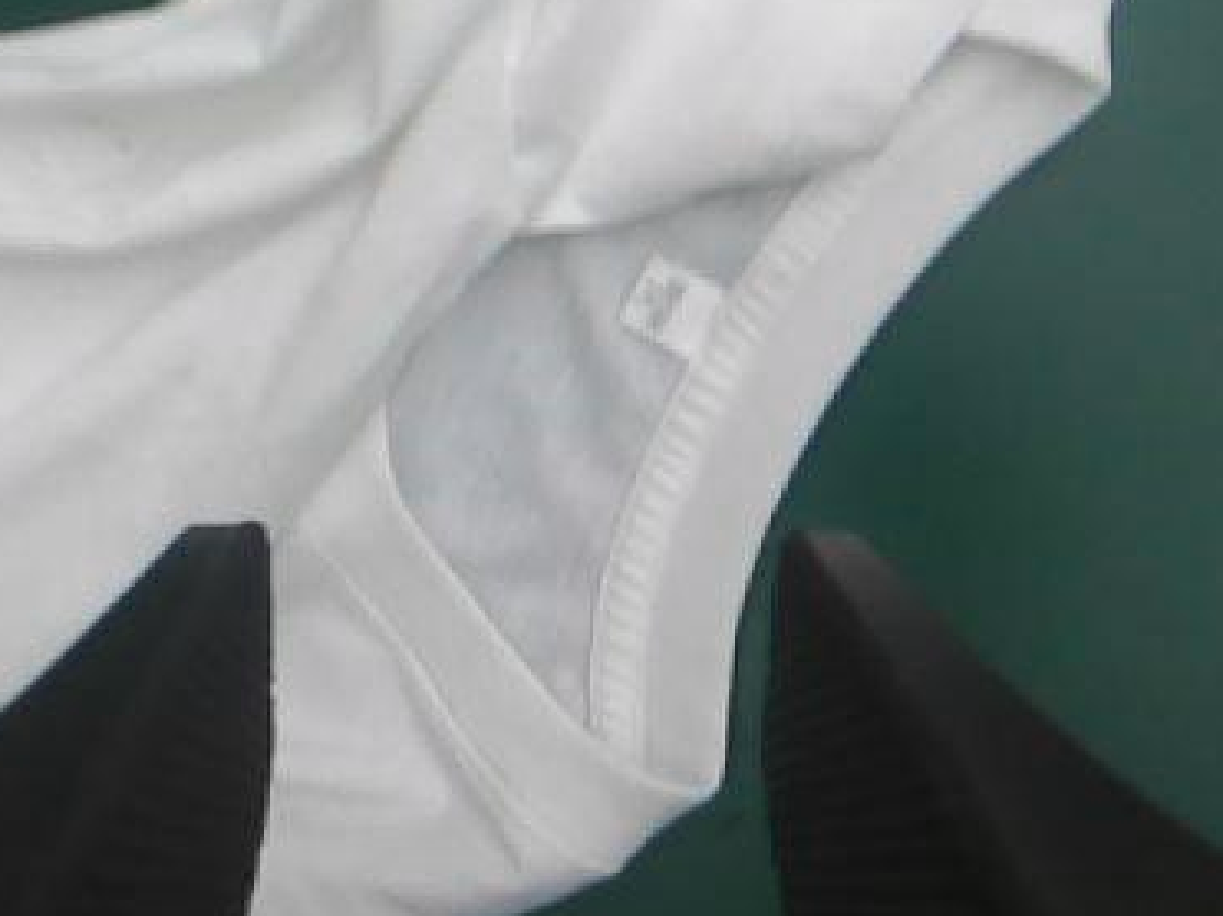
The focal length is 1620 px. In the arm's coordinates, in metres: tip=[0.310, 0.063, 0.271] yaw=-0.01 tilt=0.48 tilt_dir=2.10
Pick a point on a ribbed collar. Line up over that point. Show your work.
Ribbed collar: pixel (720, 472)
Spot straight below the gripper: (761, 443)
Offset right in the image ≈ -0.008 m
Offset up in the image ≈ -0.006 m
Image right, in the arm's axes = (cos(yaw), sin(yaw)) = (cos(-0.01), sin(-0.01)) = (1.000, -0.010)
Image up, in the arm's axes = (-sin(yaw), cos(yaw)) = (0.010, 1.000)
Move = offset right × image right + offset up × image up = -0.008 × (1.000, -0.010) + (-0.006) × (0.010, 1.000) = (-0.008, -0.006) m
Goal = tip + move = (0.310, 0.063) + (-0.008, -0.006) = (0.302, 0.057) m
Length of the move = √((-0.008)² + (-0.006)²) = 0.010 m
Lined up before moving (within 0.02 m)? 0.010 < 0.02, so yes
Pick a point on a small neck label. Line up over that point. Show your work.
Small neck label: pixel (670, 298)
Spot straight below the gripper: (761, 443)
Offset right in the image ≈ -0.017 m
Offset up in the image ≈ 0.026 m
Image right, in the arm's axes = (cos(yaw), sin(yaw)) = (cos(-0.01), sin(-0.01)) = (1.000, -0.010)
Image up, in the arm's axes = (-sin(yaw), cos(yaw)) = (0.010, 1.000)
Move = offset right × image right + offset up × image up = -0.017 × (1.000, -0.010) + 0.026 × (0.010, 1.000) = (-0.017, 0.026) m
Goal = tip + move = (0.310, 0.063) + (-0.017, 0.026) = (0.293, 0.089) m
Length of the move = √((-0.017)² + 0.026²) = 0.031 m
Lined up before moving (within 0.02 m)? 0.031 ≥ 0.02, so no
